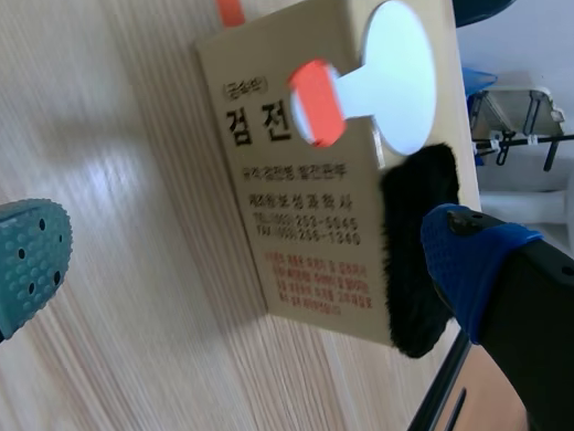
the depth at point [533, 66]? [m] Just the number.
1.801
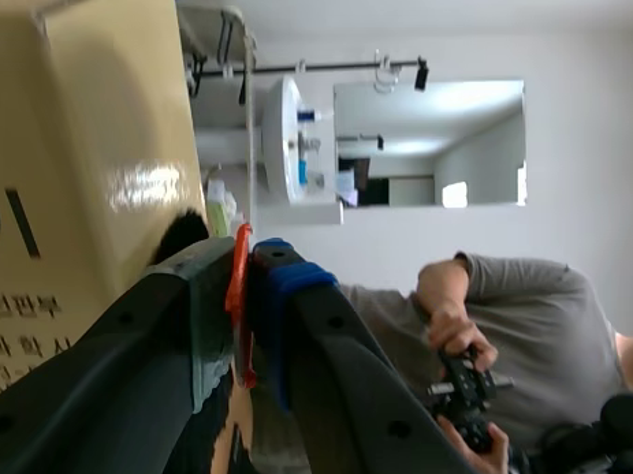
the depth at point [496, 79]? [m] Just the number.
2.410
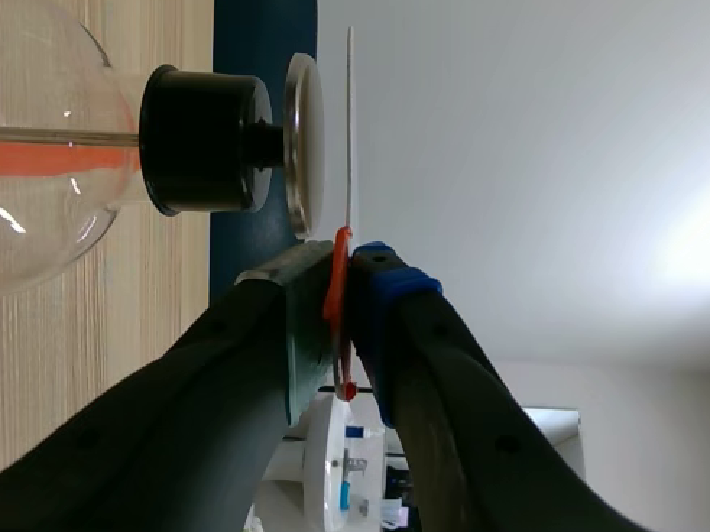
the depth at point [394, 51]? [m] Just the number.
1.107
